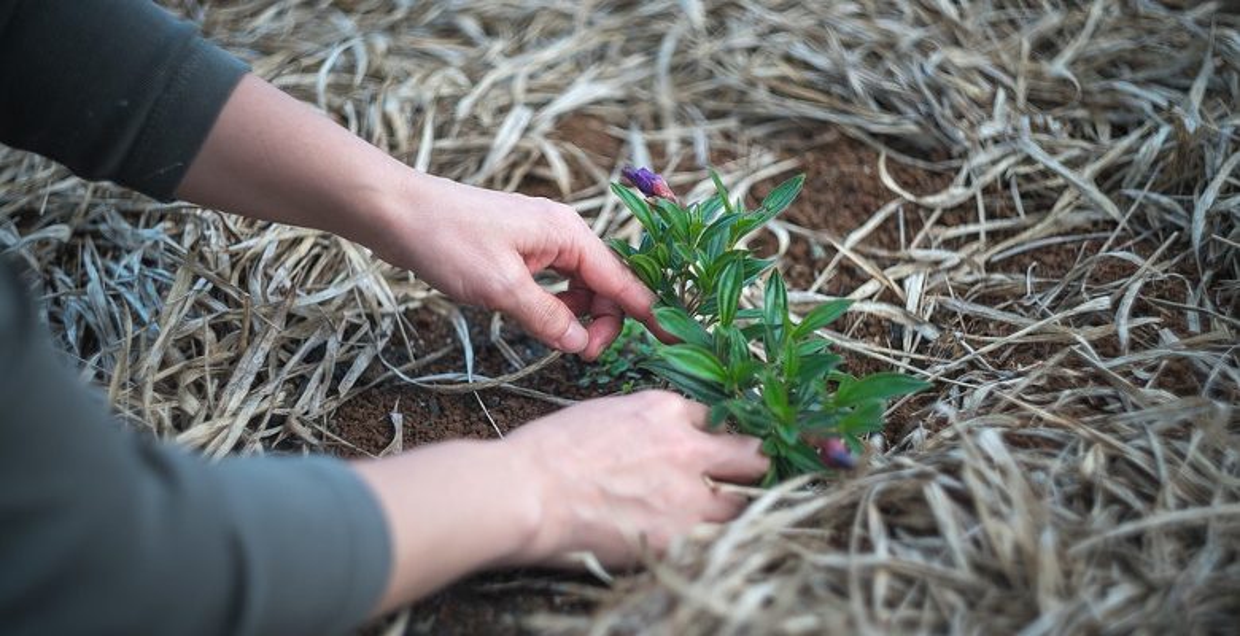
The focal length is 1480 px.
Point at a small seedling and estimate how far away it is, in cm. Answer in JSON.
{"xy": [747, 341], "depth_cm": 82.6}
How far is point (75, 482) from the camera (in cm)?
57.7
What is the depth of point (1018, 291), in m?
0.939
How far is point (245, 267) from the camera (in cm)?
97.7
